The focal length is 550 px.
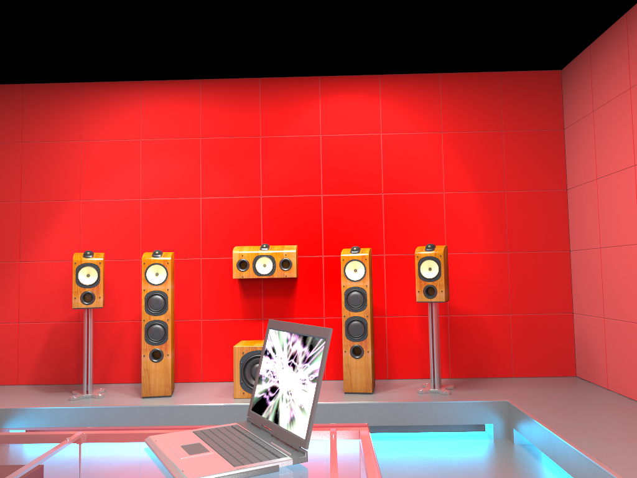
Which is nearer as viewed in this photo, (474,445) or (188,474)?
(188,474)

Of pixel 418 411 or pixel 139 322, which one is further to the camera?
pixel 139 322

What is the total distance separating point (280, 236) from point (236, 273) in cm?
50

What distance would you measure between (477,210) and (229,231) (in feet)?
6.66

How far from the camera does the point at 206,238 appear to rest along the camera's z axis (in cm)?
453

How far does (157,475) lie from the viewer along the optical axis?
44.4 inches

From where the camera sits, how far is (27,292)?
4528 millimetres

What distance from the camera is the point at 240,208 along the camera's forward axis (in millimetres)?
4538

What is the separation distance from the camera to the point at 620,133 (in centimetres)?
366

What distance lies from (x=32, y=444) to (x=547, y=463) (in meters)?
2.79

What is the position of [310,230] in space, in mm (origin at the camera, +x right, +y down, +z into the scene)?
(-69, -69, 4515)

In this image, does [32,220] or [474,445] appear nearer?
[474,445]

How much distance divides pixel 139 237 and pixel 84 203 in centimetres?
55

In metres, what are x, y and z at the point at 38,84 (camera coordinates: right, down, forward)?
(-2.35, -1.30, 4.64)

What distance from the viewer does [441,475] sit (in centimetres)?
298

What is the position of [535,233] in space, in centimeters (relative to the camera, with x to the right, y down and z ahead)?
(176, -4, 448)

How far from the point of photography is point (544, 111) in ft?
14.9

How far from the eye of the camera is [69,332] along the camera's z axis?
450cm

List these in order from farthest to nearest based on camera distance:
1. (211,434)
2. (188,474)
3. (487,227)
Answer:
(487,227), (211,434), (188,474)

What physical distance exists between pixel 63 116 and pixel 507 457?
4.22 meters

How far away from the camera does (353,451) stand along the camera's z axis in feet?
4.14

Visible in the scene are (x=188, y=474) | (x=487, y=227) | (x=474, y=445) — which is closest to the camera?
(x=188, y=474)

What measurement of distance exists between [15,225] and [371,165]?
9.77ft
